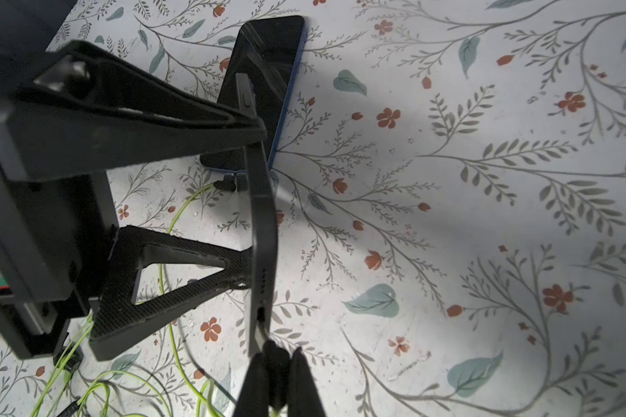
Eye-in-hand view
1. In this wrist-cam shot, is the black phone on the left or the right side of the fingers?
Left.
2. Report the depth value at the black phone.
0.275 metres.
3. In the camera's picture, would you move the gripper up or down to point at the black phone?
Up.
